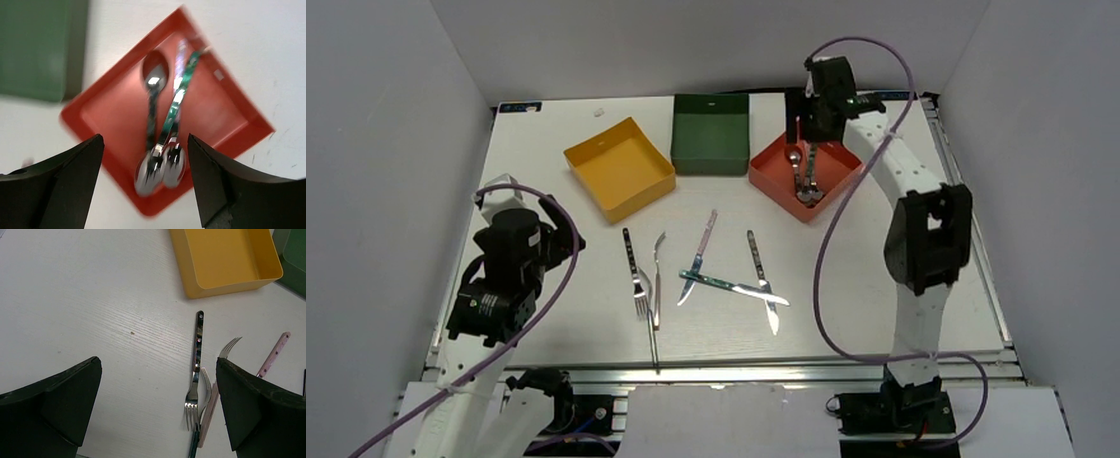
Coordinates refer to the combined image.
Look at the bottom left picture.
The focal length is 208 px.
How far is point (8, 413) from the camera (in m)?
0.063
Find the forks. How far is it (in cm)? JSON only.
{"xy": [197, 363], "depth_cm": 37.4}
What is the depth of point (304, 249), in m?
0.490
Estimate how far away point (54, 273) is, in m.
0.341
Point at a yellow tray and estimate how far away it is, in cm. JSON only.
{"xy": [227, 252], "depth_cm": 43.1}
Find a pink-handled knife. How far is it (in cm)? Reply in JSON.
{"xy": [275, 352], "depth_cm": 42.3}
